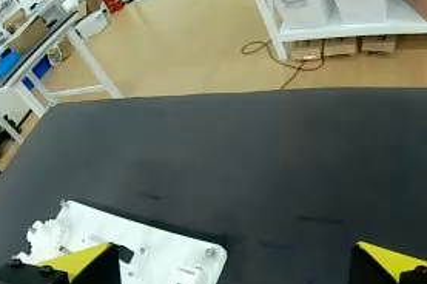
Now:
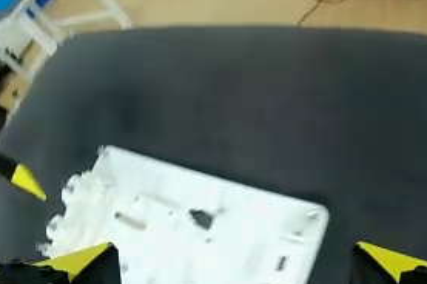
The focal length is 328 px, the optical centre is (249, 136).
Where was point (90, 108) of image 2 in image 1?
[61, 167]
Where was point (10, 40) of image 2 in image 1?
[8, 107]
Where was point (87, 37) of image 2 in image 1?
[66, 106]
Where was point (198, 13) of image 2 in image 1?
[185, 86]
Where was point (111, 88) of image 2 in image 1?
[79, 150]
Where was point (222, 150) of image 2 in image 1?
[153, 200]
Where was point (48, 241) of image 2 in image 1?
hidden
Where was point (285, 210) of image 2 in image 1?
[191, 248]
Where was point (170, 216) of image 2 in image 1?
hidden
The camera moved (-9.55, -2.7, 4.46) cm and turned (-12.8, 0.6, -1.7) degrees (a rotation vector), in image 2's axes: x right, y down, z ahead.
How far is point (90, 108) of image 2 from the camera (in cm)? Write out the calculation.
In image 1: (61, 167)
Lens distortion: too large to triangulate
Depth by eye ≈ 47.6 cm
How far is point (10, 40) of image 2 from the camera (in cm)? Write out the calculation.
In image 1: (8, 107)
Lens distortion: too large to triangulate
Depth by eye ≈ 263.7 cm
